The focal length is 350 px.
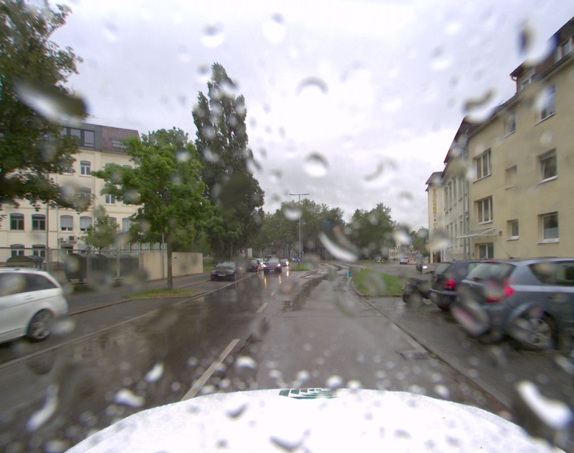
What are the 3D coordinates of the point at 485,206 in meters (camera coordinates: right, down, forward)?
(12.30, -1.20, 21.32)

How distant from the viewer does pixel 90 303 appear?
1229cm

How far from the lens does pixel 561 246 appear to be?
45.6ft

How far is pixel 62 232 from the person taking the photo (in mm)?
46686

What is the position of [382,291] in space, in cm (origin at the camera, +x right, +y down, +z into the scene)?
(364, 247, 1307)

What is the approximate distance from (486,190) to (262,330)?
18056 millimetres

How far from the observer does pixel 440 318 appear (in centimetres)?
813

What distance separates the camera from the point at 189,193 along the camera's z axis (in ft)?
54.1

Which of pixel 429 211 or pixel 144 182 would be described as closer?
pixel 144 182

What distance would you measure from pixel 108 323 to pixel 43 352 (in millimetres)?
2549

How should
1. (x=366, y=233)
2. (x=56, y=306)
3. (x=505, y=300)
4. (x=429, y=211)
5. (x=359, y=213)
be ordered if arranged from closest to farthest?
(x=505, y=300) < (x=56, y=306) < (x=429, y=211) < (x=366, y=233) < (x=359, y=213)

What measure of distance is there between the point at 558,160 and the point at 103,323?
17.3 metres

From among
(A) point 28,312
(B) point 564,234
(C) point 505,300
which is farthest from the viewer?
(B) point 564,234

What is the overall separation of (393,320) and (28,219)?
50418 millimetres

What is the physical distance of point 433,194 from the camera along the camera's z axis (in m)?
53.3

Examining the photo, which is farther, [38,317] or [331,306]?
[331,306]

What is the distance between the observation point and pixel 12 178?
14.6 meters

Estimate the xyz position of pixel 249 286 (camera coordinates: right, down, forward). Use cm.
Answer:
(-399, 653, 3845)

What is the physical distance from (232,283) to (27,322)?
15406 mm

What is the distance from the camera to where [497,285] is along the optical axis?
5558 mm

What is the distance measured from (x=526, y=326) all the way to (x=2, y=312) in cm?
859

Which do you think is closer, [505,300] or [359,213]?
[505,300]

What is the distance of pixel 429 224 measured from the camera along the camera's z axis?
174ft
